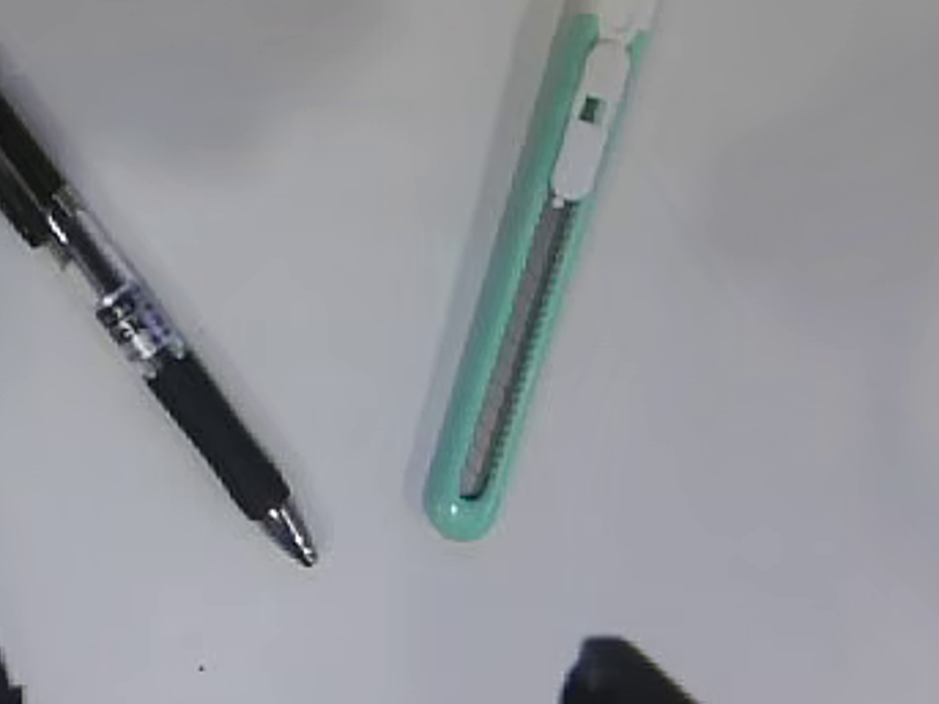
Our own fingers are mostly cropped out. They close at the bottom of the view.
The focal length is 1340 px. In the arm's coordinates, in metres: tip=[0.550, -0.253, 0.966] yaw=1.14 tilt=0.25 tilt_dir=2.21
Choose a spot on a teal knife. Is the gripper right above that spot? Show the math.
Teal knife: pixel (537, 245)
Going straight down, the gripper lands at: (170, 361)
Offset right in the picture ≈ 0.080 m
Offset up in the picture ≈ 0.023 m
Picture right, in the arm's axes = (cos(yaw), sin(yaw)) = (cos(1.14), sin(1.14)) = (0.418, 0.909)
Picture up, in the arm's axes = (-sin(yaw), cos(yaw)) = (-0.909, 0.418)
Move = offset right × picture right + offset up × picture up = 0.080 × (0.418, 0.909) + 0.023 × (-0.909, 0.418) = (0.013, 0.082) m
Goal = tip + move = (0.550, -0.253) + (0.013, 0.082) = (0.563, -0.171) m
Distance to move = √(0.013² + 0.082²) = 0.083 m
Lined up (within 0.02 m)? 0.083 ≥ 0.02, so no
